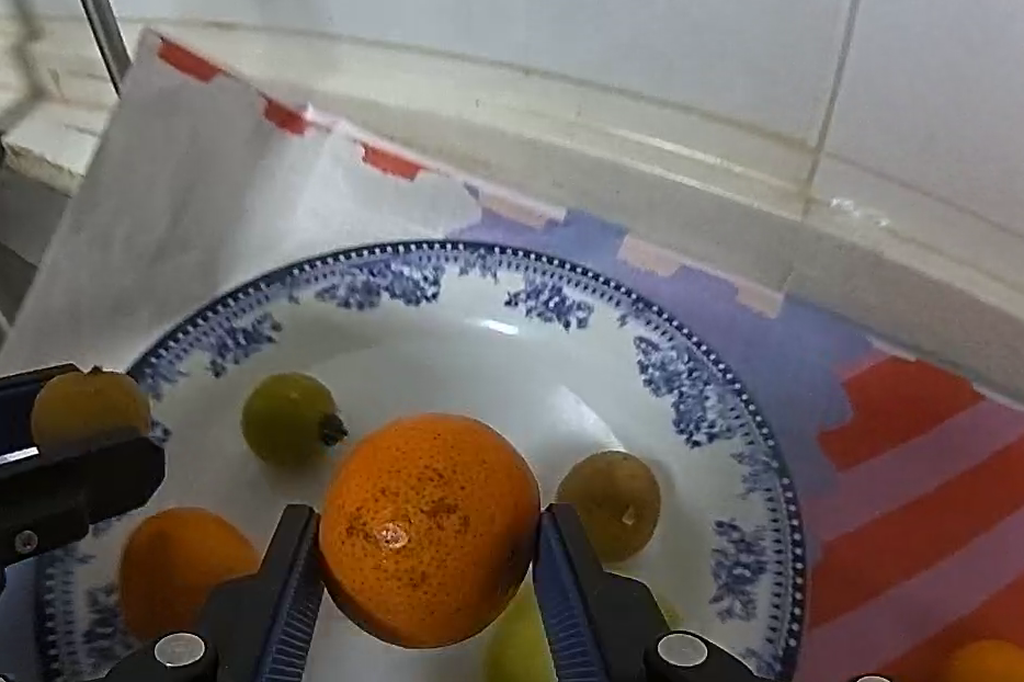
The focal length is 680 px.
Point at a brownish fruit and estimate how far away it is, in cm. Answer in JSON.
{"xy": [609, 491], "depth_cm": 16.0}
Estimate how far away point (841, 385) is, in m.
0.197
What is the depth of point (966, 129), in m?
0.149
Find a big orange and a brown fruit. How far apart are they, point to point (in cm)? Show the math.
Big orange: pixel (428, 530), depth ≈ 10.1 cm
Brown fruit: pixel (88, 404), depth ≈ 13.7 cm
Gap across the image ≈ 7.7 cm
Depth gap = 13.7 - 10.1 = 3.6 cm
Distance = √(gap across the image² + depth gap²) = √(7.7² + 3.6²) = 8.5 cm
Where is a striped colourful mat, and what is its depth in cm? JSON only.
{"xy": [968, 464], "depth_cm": 17.0}
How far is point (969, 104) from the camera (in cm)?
14.3
